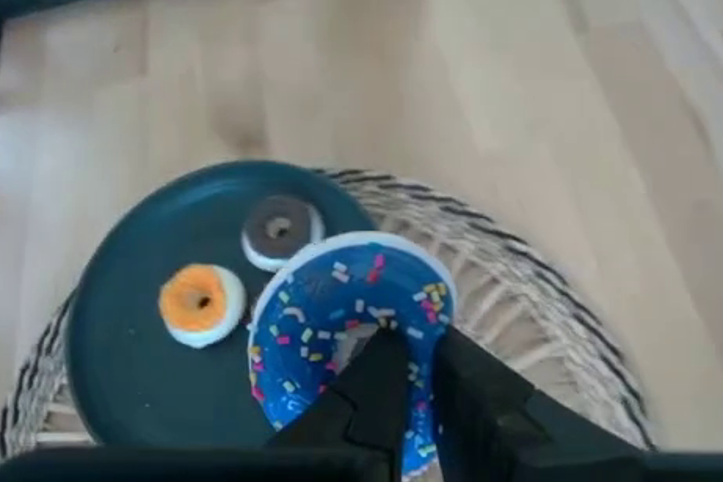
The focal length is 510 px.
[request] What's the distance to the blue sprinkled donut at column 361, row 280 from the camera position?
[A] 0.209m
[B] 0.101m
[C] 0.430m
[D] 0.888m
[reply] B
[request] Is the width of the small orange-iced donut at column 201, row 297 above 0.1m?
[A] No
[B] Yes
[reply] A
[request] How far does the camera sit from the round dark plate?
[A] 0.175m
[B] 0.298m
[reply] B
